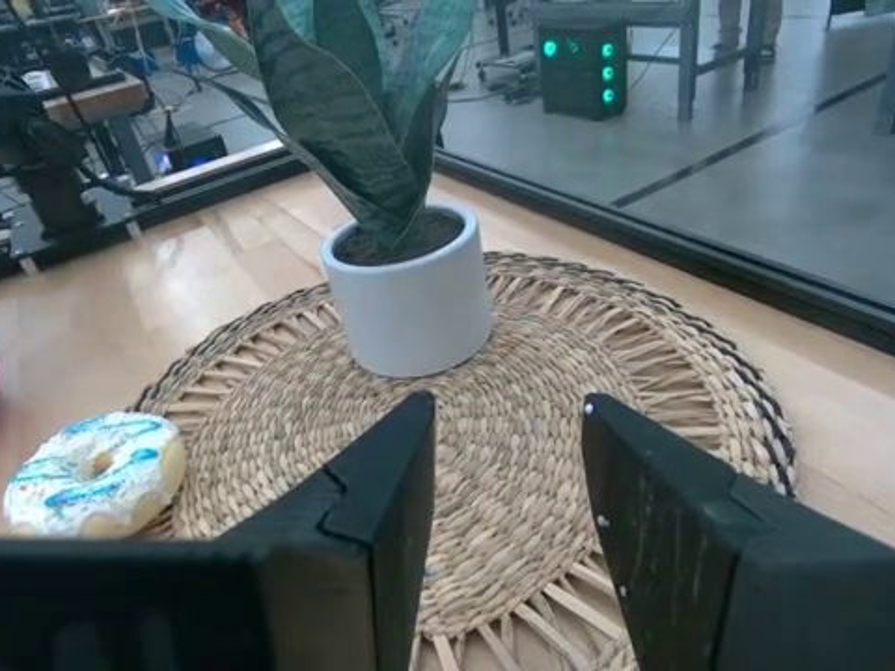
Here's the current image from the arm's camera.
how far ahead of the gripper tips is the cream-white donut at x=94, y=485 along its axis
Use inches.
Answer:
Approximately 5.9 inches
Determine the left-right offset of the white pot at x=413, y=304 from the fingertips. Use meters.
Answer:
0.033 meters to the left
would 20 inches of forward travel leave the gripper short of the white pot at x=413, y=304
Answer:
No
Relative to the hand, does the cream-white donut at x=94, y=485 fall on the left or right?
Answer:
Left
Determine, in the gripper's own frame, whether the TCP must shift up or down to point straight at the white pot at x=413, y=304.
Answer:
Down
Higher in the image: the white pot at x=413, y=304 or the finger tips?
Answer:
The white pot at x=413, y=304
